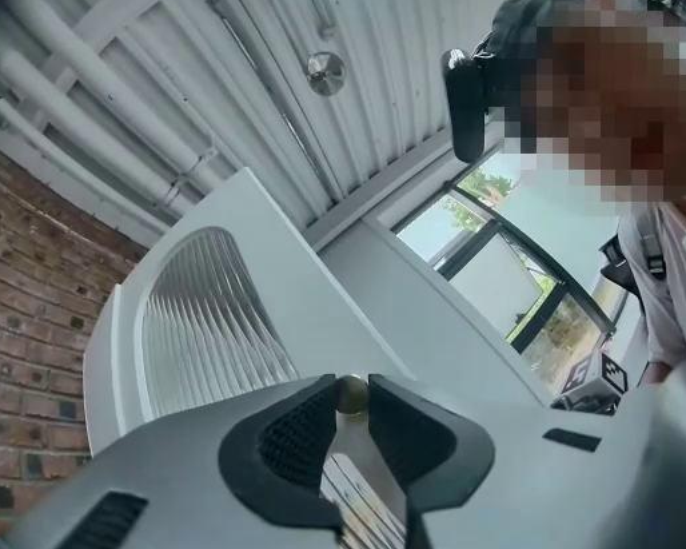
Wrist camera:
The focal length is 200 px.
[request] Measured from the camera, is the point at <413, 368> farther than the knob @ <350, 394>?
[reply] Yep
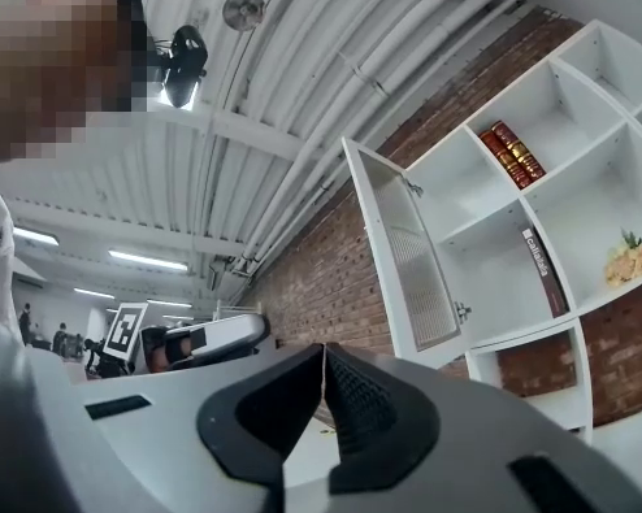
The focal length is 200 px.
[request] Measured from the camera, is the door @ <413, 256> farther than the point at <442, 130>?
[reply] Nope
